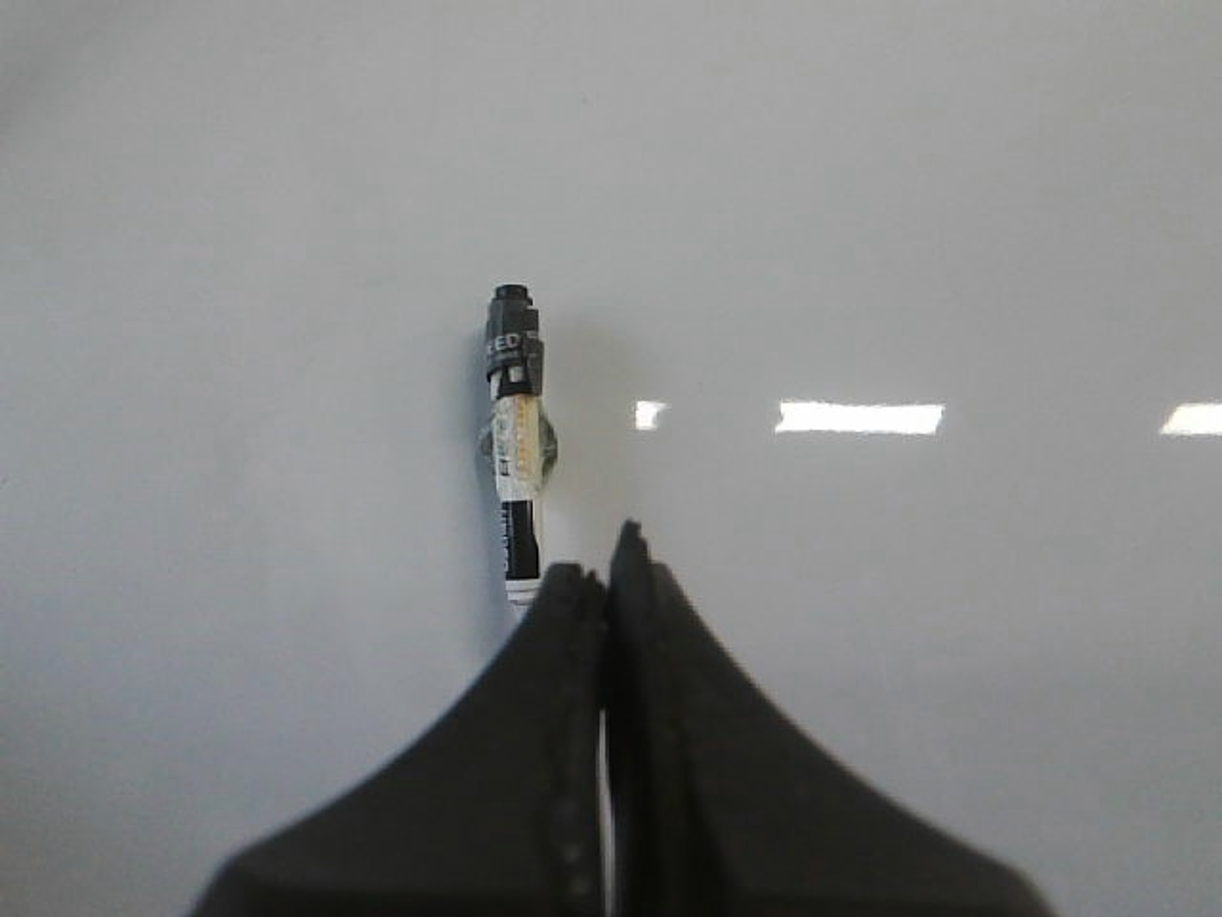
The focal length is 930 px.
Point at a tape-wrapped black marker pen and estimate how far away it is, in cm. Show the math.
Position in the image: (520, 430)
Endpoints: (491, 450), (554, 447)
Size in the image = √((554 − 491)² + (450 − 447)²) = 63 px
True size ≈ 2.5 cm
Depth = focal length × true size / size in the image = 930 × 2.5 / 63 = 36.9 cm
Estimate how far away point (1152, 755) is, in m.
0.36
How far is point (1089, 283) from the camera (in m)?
0.38
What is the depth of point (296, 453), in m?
0.36
